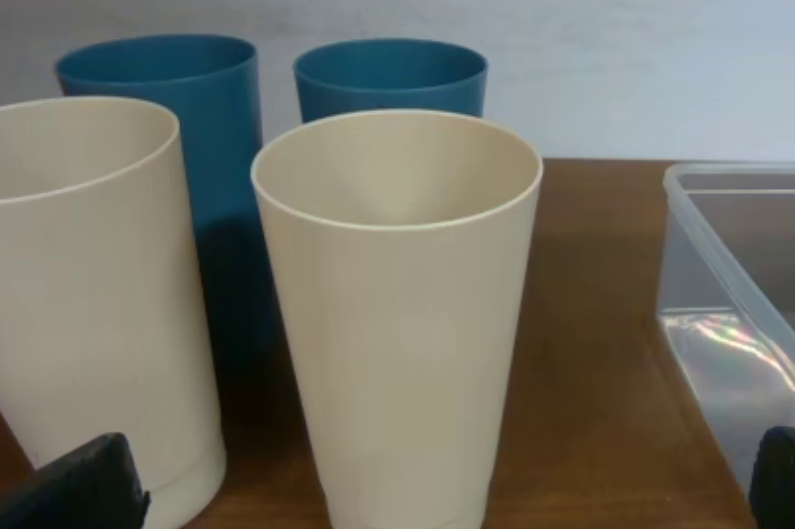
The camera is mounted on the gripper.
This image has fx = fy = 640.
(1) Scanning the camera image from right to left, does the blue cup near x=204, y=97 show up earlier than the gripper?
Solution: no
(2) Hit the blue cup near x=204, y=97 from its left side, as seen in the image: would it move toward the picture's middle?
Solution: yes
(3) Suppose a robot must pull the container near x=778, y=227, not push it, so it ends up further off-centre in the image. Which side of the container near x=778, y=227 should the gripper hold, right or left?
Solution: right
